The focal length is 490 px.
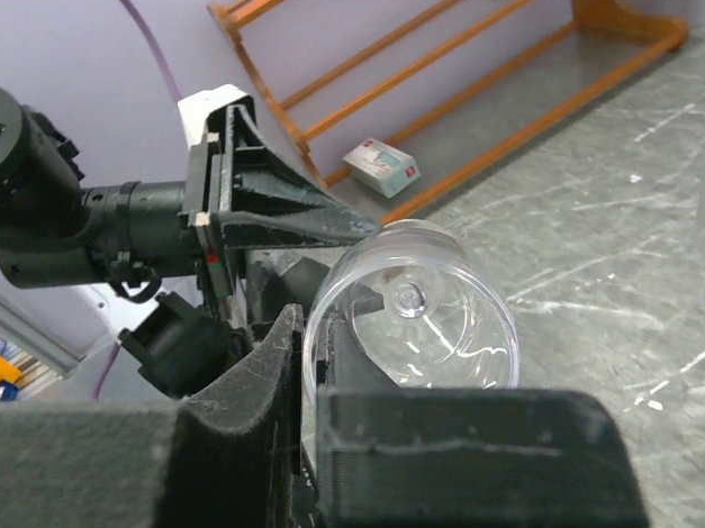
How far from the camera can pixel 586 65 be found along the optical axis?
68.2 centimetres

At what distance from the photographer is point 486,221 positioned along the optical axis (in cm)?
56.4

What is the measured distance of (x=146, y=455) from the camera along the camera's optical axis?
0.037 metres

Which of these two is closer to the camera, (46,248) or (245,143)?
(46,248)

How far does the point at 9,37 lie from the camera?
52.4cm

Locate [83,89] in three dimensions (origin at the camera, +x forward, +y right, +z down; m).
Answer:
(0.577, -0.327, -0.213)

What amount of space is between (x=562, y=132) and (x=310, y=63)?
339 millimetres

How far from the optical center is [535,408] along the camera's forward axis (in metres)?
0.035

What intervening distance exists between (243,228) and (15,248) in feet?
0.399

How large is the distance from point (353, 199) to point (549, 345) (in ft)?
1.166

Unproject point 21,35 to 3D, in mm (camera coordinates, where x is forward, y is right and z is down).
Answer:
(528, -371, -256)

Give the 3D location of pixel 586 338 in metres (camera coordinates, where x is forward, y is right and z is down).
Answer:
(0.414, 0.196, 0.063)

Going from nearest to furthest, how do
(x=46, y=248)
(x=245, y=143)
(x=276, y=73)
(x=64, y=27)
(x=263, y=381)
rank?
(x=263, y=381) → (x=46, y=248) → (x=245, y=143) → (x=64, y=27) → (x=276, y=73)

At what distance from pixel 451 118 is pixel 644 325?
43.9 cm

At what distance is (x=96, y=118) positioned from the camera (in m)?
0.598

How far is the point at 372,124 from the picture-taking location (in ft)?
2.403

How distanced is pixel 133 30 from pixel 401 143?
390mm

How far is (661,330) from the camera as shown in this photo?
39.3 cm

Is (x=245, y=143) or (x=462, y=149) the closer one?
(x=245, y=143)

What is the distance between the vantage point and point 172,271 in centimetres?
27.1

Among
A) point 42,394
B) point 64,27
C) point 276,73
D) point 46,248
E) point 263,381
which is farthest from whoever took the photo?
point 42,394

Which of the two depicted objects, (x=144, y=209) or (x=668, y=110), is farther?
(x=668, y=110)

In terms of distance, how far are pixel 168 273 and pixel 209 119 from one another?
0.104 meters
